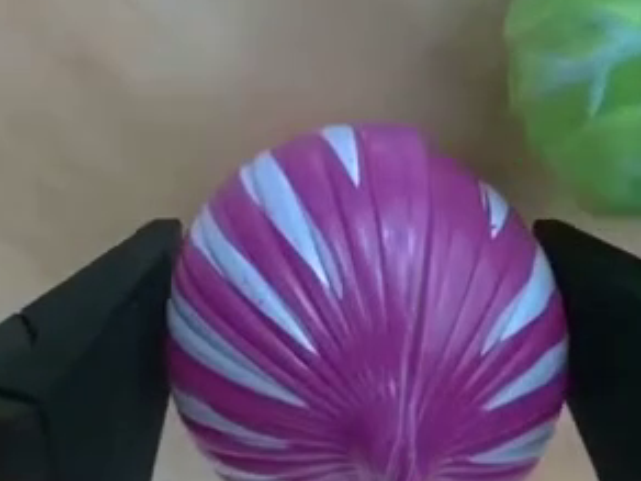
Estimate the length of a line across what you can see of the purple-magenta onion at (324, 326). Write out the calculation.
Physical size ≈ 4.6 cm
Edge pixels: (167, 326), (565, 326)
Apparent size = 565 − 167 = 398 px
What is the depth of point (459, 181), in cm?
8.5
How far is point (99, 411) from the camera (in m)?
0.07
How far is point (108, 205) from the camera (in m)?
0.12
